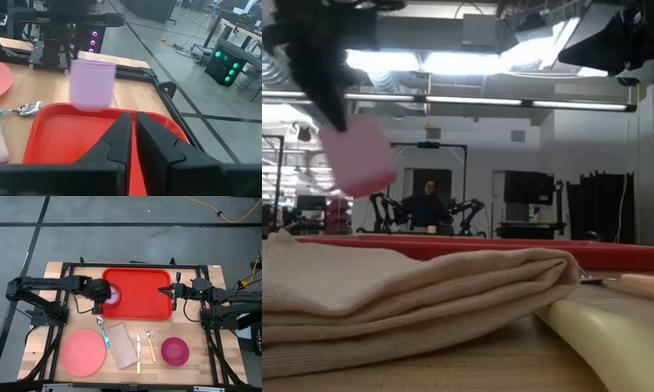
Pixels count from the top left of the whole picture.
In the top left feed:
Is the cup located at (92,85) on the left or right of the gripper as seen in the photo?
Left.
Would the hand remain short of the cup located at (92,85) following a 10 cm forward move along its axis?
Yes.
